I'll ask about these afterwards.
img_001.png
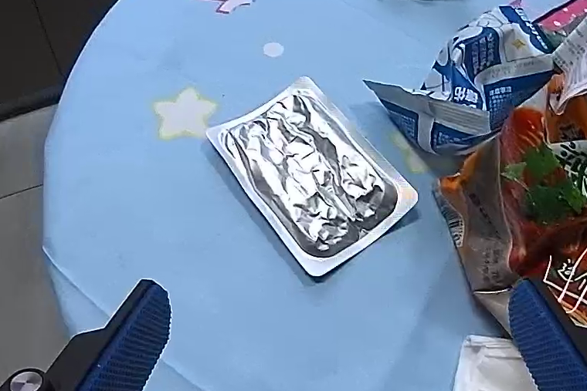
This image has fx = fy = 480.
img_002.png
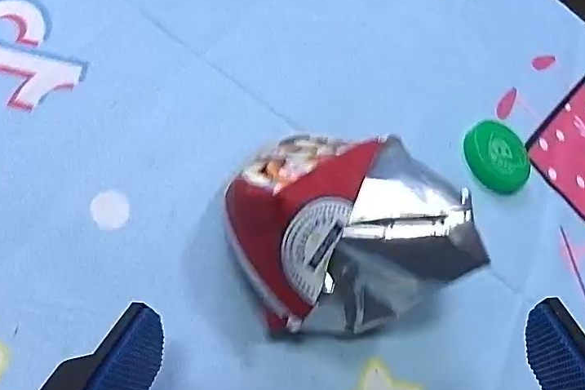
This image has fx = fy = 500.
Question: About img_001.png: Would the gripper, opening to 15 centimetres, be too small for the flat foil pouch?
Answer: No.

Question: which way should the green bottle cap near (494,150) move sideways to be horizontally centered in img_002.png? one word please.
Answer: Left.

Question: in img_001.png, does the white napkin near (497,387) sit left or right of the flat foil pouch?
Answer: Right.

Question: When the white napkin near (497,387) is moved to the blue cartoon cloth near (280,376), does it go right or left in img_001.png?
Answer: Left.

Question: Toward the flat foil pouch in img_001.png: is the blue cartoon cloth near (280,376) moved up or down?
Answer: Up.

